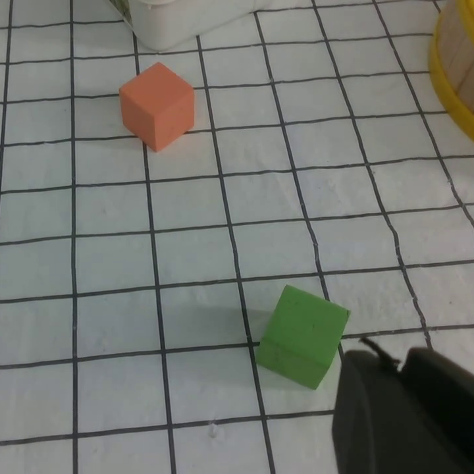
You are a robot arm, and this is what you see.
What's the depth of the green block in this frame?
A) 29.0 centimeters B) 51.8 centimeters
A

Would a 2 centimeters slot accommodate the green block widthwise?
A) Yes B) No
B

